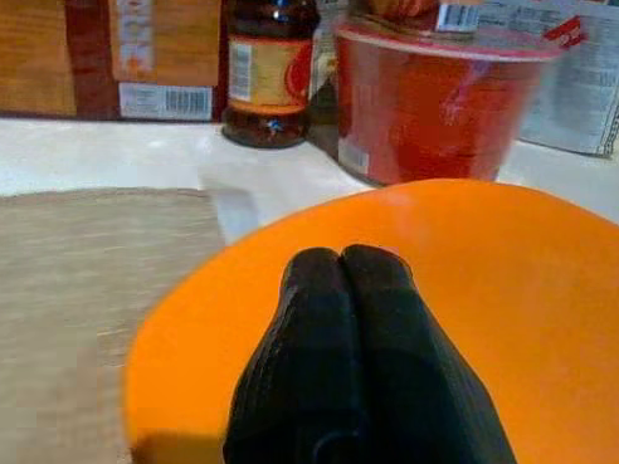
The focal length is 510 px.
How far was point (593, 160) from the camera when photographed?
378mm

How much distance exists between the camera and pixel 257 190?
0.286 metres

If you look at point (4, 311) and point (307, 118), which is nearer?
point (4, 311)

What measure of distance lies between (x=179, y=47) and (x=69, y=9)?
0.226ft

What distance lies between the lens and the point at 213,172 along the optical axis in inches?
11.85

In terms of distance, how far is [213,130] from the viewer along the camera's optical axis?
14.32 inches

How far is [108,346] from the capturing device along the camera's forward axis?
168 mm

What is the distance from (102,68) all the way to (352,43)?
17.3 cm

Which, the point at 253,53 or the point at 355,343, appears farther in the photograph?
the point at 253,53

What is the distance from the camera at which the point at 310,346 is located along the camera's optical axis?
2.60 inches

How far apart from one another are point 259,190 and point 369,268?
0.206 m

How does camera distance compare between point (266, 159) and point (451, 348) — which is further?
point (266, 159)

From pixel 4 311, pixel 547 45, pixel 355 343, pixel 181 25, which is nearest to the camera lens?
pixel 355 343

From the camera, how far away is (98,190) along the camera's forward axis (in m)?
0.261

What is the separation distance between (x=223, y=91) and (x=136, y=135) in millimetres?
68

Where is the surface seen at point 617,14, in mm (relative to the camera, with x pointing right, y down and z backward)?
(198, -140, -325)

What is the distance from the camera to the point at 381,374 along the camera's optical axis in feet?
0.210

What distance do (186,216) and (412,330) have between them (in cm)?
19.4

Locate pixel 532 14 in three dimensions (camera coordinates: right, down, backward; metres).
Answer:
(0.156, -0.152, -0.354)

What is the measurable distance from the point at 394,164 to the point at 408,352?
0.764ft

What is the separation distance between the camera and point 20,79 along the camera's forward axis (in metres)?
0.330

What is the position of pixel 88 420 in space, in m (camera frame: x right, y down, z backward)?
(-0.062, 0.053, -0.143)

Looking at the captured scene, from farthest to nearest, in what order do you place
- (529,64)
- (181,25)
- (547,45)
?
(181,25), (547,45), (529,64)
